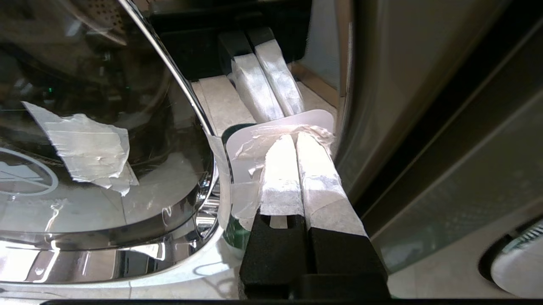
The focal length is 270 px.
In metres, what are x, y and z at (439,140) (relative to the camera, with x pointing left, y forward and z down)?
(-0.122, 0.200, -0.009)

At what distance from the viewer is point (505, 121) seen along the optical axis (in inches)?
6.50

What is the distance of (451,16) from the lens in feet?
0.451

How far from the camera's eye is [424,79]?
17.0cm

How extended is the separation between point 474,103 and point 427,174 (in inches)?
2.90

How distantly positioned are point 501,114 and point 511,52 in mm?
39

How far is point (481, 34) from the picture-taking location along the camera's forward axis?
5.69 inches

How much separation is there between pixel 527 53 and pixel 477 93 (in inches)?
1.20

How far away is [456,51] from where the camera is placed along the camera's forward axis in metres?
0.154

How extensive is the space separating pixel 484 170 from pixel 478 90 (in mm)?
72

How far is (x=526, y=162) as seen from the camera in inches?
7.24

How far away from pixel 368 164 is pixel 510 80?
0.362ft

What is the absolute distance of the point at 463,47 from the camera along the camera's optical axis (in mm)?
151

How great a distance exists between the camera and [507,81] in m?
0.151

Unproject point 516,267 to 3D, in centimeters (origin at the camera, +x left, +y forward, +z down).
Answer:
(-23.9, 26.5, 11.3)

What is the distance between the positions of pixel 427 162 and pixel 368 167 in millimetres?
45

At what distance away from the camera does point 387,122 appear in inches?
8.00

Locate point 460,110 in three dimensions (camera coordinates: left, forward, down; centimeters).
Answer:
(-12.2, 17.7, -2.8)

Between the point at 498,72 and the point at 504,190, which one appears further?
the point at 504,190
